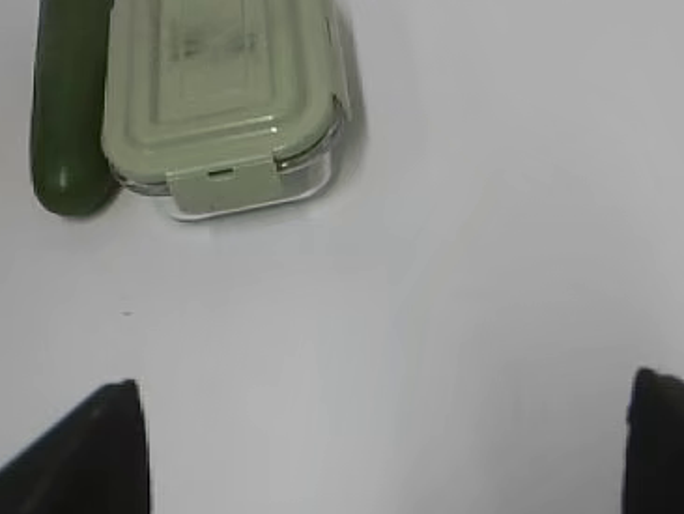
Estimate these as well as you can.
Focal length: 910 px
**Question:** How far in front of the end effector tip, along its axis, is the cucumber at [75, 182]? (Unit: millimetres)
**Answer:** 294 millimetres

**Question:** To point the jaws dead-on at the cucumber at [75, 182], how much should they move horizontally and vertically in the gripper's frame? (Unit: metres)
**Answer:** left: 0.133 metres / down: 0.069 metres

